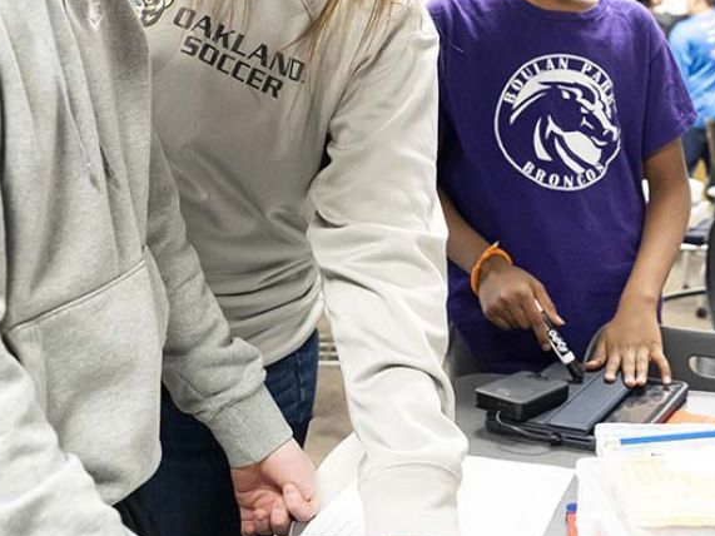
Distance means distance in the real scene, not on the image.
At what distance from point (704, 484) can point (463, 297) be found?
2.65 ft

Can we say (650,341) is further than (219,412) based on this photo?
Yes

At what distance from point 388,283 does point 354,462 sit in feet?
0.76

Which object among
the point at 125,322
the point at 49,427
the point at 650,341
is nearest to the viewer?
the point at 49,427

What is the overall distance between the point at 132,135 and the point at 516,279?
0.77m

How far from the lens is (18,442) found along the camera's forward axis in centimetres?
63

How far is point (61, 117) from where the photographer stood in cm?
74

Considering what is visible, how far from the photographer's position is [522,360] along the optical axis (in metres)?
1.69

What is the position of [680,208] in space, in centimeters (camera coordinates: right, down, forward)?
(48, -9, 176)

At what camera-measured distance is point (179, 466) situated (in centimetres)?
124

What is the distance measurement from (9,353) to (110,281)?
0.13 m

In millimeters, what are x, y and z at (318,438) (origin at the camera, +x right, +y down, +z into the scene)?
(-120, 510, 3538)

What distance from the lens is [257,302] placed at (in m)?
1.28

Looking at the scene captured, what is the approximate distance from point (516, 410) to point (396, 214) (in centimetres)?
31

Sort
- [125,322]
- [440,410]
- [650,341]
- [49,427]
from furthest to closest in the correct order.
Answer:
[650,341] > [440,410] > [125,322] > [49,427]

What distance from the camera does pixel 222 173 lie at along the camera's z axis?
123 centimetres

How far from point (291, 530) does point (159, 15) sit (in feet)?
1.73

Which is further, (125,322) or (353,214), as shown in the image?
(353,214)

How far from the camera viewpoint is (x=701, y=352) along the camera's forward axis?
164 cm

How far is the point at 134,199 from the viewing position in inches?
35.1

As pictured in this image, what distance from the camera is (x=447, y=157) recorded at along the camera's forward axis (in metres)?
1.70

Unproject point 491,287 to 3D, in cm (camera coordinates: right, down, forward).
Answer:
(18, 2, 158)

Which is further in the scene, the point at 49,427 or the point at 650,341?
the point at 650,341
